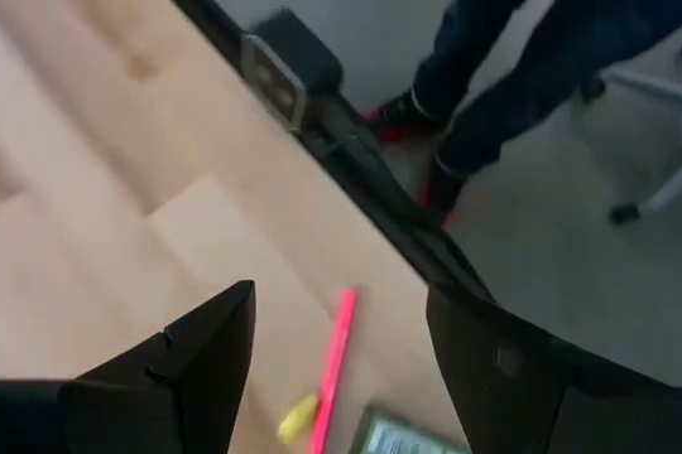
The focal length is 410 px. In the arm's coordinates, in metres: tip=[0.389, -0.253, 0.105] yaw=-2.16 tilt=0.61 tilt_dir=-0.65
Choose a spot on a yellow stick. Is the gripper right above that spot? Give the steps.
Yellow stick: at (298, 416)
Spot straight below the gripper: (323, 320)
Gap right in the picture ≈ -0.014 m
Gap up in the picture ≈ -0.048 m
Picture right, in the arm's axes = (cos(yaw), sin(yaw)) = (cos(-2.16), sin(-2.16)) = (-0.556, -0.831)
Picture up, in the arm's axes = (-sin(yaw), cos(yaw)) = (0.831, -0.556)
Move = gap right × picture right + gap up × picture up = -0.014 × (-0.556, -0.831) + (-0.048) × (0.831, -0.556) = (-0.032, 0.038) m
Target = tip + move = (0.389, -0.253) + (-0.032, 0.038) = (0.357, -0.215) m
Distance to move = √((-0.032)² + 0.038²) = 0.050 m
Lined up (within 0.02 m)? 0.050 ≥ 0.02, so no
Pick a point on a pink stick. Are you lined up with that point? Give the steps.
Pink stick: at (335, 363)
Spot straight below the gripper: (323, 320)
Gap right in the picture ≈ 0.006 m
Gap up in the picture ≈ -0.023 m
Picture right, in the arm's axes = (cos(yaw), sin(yaw)) = (cos(-2.16), sin(-2.16)) = (-0.556, -0.831)
Picture up, in the arm's axes = (-sin(yaw), cos(yaw)) = (0.831, -0.556)
Move = gap right × picture right + gap up × picture up = 0.006 × (-0.556, -0.831) + (-0.023) × (0.831, -0.556) = (-0.022, 0.008) m
Target = tip + move = (0.389, -0.253) + (-0.022, 0.008) = (0.367, -0.245) m
Distance to move = √((-0.022)² + 0.008²) = 0.023 m
Lined up (within 0.02 m)? 0.023 ≥ 0.02, so no
